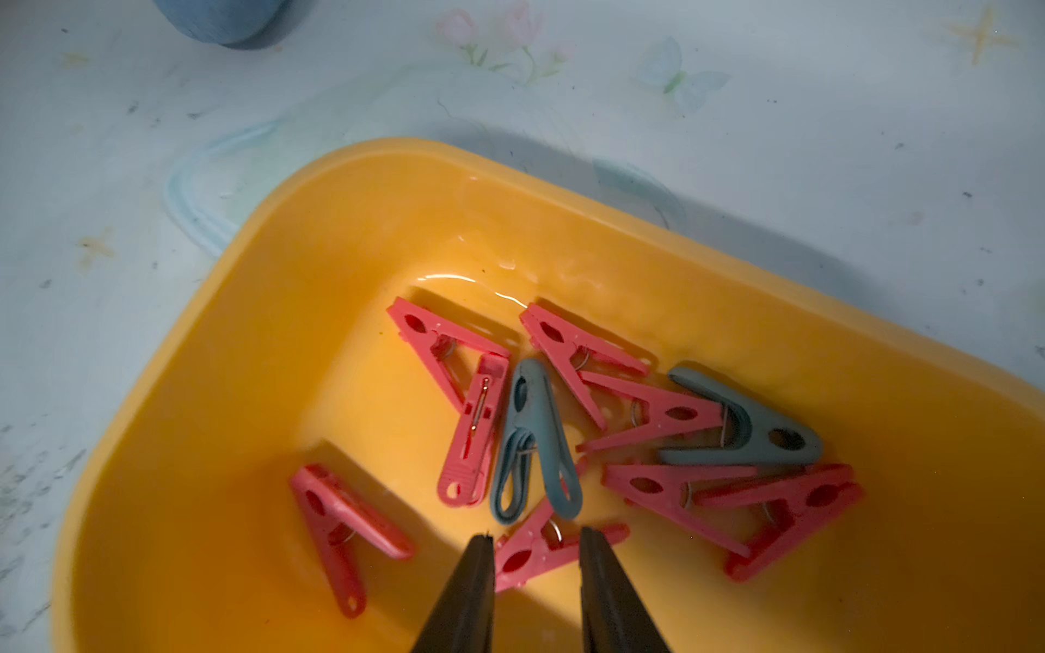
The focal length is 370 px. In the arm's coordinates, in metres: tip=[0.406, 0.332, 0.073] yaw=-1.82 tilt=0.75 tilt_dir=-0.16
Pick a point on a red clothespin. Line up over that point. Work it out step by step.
Red clothespin: pixel (339, 515)
Going straight down, the gripper lands at: (539, 516)
Offset right in the picture ≈ -0.079 m
Offset up in the picture ≈ -0.002 m
Picture right, in the arm's axes = (cos(yaw), sin(yaw)) = (cos(-1.82), sin(-1.82)) = (-0.247, -0.969)
Picture up, in the arm's axes = (-sin(yaw), cos(yaw)) = (0.969, -0.247)
Move = offset right * picture right + offset up * picture up = -0.079 * (-0.247, -0.969) + (-0.002) * (0.969, -0.247) = (0.018, 0.077) m
Goal = tip + move = (0.406, 0.332) + (0.018, 0.077) = (0.424, 0.409) m
Length of the move = sqrt(0.018^2 + 0.077^2) = 0.079 m
Lined up already (within 0.02 m)? 0.079 >= 0.02, so no
